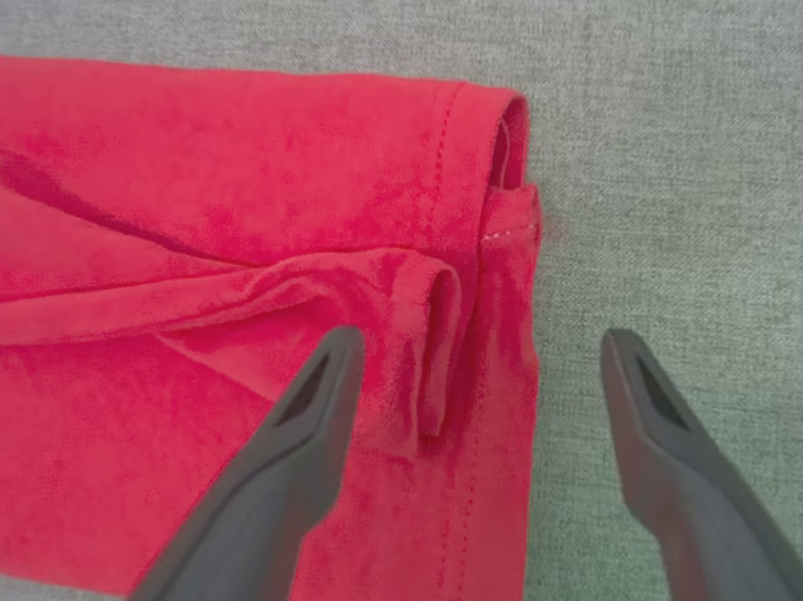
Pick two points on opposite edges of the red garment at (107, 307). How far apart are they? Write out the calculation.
True size ≈ 12.9 cm
Edges: (93, 588), (121, 65)
Size in the image = √((121 - 93)² + (588 - 65)²) = 524 px
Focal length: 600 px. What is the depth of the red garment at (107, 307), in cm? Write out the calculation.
Distance = focal length · true size / size in the image = 600 · 12.9 / 524 = 14.8 cm
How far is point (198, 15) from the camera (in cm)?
17.0
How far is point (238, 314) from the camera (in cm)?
13.7
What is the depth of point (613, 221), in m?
0.146
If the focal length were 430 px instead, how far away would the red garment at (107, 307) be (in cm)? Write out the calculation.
Distance = focal length · true size / size in the image = 430 · 12.9 / 524 = 10.6 cm
